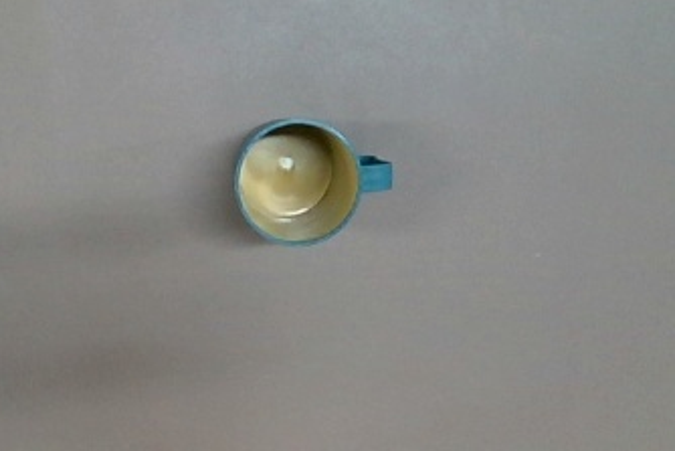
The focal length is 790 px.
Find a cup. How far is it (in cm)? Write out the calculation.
Pixel: (300, 174)
Endpoints: (247, 222), (347, 139)
Apparent size = √((347 − 247)² + (222 − 139)²) = 130 px
Physical size ≈ 9.3 cm
Distance = focal length × physical size ÷ apparent size = 790 × 9.3 ÷ 130 = 56.5 cm
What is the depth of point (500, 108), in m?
0.578
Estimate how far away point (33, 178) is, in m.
0.589
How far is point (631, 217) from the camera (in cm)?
60.4
